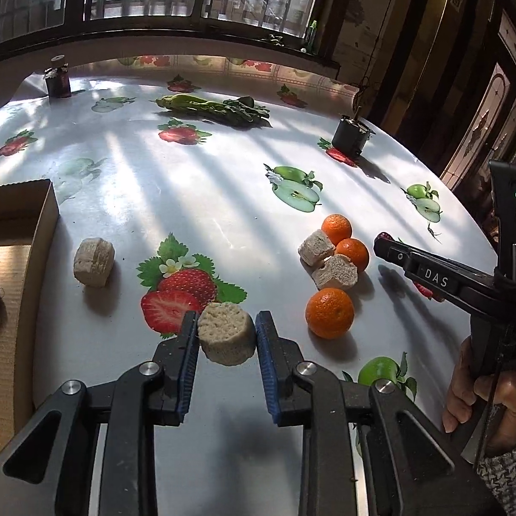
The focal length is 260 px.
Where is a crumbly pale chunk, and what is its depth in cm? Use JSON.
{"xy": [226, 338], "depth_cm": 10.6}
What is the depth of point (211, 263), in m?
0.205
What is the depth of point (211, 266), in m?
0.202
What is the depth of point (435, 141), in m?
1.120
